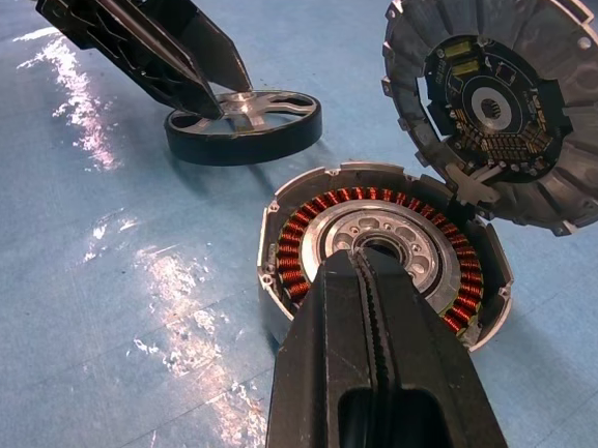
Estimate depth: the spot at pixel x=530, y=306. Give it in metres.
0.184 metres
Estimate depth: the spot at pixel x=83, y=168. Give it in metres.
0.227 metres
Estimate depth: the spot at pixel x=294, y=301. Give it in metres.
0.148 metres
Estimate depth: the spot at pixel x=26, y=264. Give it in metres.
0.184 metres
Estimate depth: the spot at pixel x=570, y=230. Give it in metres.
0.128 metres
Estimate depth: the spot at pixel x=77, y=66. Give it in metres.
0.299 metres
